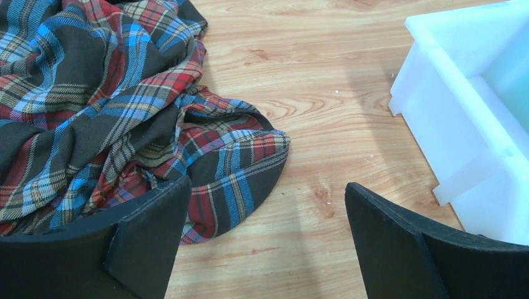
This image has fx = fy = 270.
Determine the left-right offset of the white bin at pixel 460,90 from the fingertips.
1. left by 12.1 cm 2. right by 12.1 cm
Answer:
2
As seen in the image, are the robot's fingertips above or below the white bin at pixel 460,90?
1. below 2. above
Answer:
1
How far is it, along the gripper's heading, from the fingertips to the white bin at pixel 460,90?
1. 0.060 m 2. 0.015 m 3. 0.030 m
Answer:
1
